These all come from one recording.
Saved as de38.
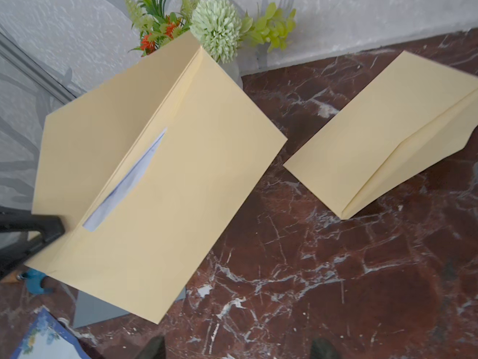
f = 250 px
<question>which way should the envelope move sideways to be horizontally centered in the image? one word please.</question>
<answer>left</answer>
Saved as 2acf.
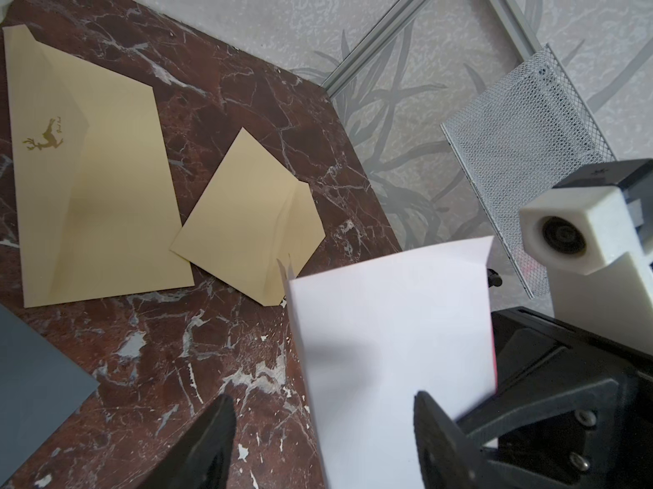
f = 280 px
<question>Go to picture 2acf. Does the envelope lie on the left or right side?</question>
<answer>left</answer>
